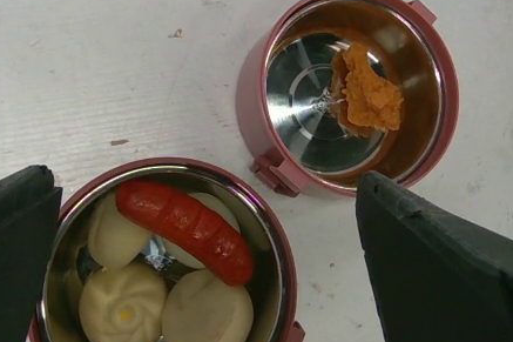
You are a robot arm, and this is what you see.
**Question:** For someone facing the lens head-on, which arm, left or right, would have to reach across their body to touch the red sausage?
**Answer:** left

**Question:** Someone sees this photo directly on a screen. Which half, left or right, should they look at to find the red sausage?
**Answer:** left

